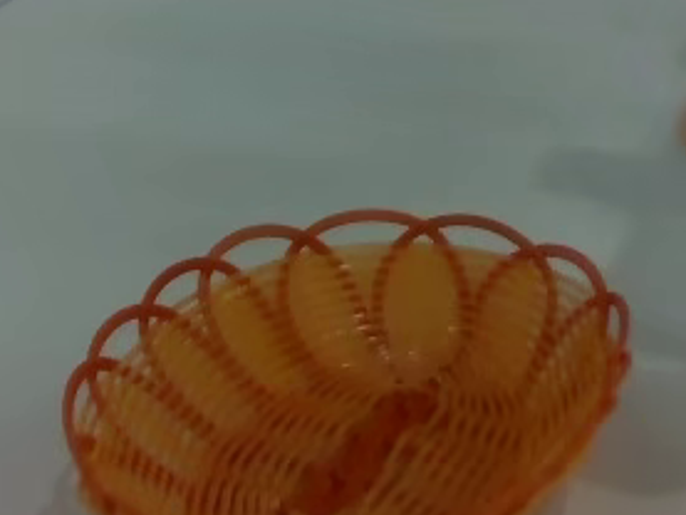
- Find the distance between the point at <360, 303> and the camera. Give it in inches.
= 16.9
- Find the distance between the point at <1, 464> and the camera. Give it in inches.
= 15.6
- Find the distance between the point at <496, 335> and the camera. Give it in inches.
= 16.5
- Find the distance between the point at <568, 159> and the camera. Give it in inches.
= 23.1
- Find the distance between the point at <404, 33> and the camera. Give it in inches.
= 28.1
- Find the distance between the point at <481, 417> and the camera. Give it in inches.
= 15.8
